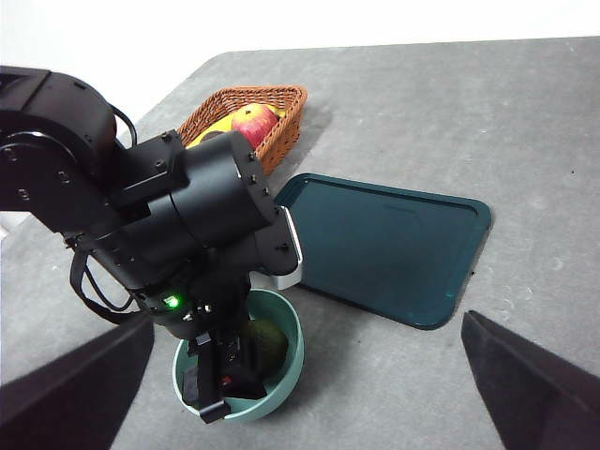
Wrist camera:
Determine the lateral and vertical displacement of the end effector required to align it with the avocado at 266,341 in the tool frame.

The move is 3.5 centimeters left and 15.2 centimeters down.

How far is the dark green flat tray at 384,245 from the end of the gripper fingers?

Close to 34.8 centimeters.

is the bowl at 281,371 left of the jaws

yes

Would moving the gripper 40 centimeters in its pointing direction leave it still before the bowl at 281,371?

no

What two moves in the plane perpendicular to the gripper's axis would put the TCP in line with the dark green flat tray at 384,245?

The in-plane displacement from the gripper axis to the dark green flat tray at 384,245 amounts to 8.4 centimeters right and 11.7 centimeters down.

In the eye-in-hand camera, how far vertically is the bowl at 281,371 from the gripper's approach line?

18.6 centimeters down.

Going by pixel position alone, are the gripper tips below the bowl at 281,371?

No.

